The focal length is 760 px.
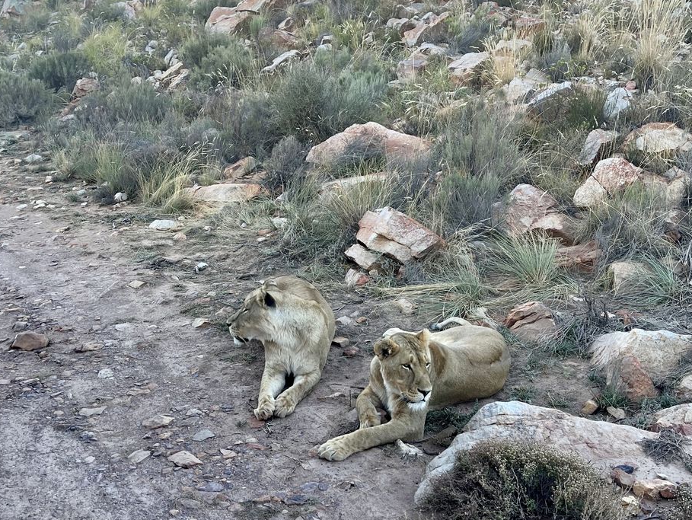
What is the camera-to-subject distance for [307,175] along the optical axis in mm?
9336

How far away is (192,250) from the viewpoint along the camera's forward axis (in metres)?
8.24

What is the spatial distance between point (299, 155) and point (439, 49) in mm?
4487

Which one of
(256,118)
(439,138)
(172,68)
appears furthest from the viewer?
(172,68)

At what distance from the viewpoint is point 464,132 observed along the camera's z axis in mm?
9549

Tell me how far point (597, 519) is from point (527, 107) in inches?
288

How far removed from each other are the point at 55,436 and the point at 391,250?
3755mm

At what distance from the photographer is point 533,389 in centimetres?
550

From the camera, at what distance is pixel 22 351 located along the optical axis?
5888mm

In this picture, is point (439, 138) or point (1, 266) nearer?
point (1, 266)

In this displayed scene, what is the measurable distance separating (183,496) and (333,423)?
4.13 ft

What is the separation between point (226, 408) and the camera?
5180 millimetres

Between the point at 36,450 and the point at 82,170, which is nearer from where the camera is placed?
the point at 36,450

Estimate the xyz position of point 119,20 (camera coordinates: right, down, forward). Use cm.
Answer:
(-589, -620, 1976)

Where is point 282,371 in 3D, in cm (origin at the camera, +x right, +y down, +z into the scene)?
(-46, 80, 553)

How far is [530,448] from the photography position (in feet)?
13.1

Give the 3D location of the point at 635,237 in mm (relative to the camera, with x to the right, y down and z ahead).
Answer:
(2747, -210, 7257)

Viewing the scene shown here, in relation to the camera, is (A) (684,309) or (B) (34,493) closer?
(B) (34,493)

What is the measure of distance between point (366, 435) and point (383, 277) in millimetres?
2786

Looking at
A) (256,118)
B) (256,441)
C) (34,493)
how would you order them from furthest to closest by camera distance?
(256,118), (256,441), (34,493)

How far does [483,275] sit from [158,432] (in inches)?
145

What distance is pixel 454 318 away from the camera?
20.8ft

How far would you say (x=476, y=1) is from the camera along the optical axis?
613 inches
